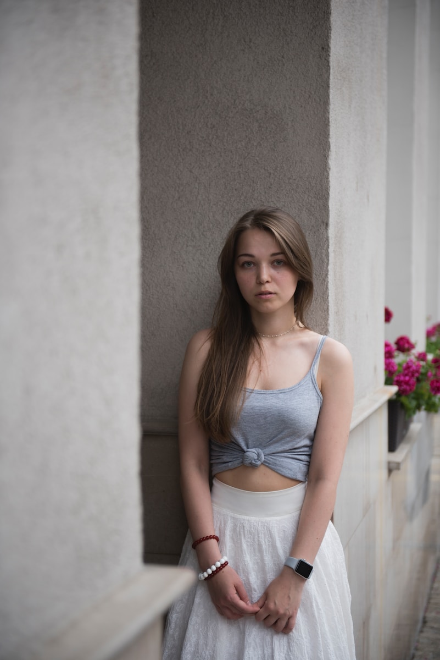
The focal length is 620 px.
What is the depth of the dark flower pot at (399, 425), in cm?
435.9
